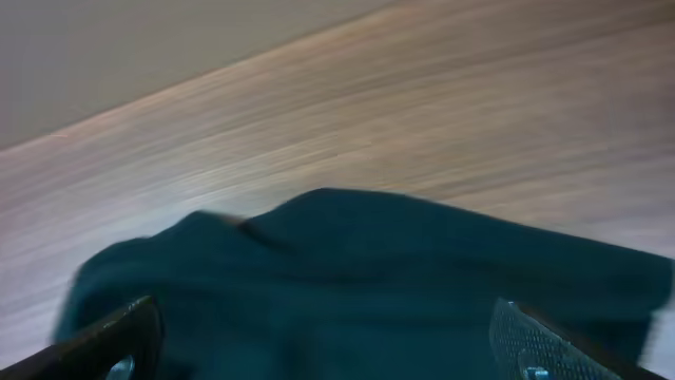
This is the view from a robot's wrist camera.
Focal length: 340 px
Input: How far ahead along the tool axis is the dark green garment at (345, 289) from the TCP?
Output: The dark green garment at (345, 289) is 14.7 cm ahead.
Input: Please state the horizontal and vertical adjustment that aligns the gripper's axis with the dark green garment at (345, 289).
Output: The sideways and vertical offset from the gripper's axis to the dark green garment at (345, 289) is 0.8 cm right and 11.8 cm down.
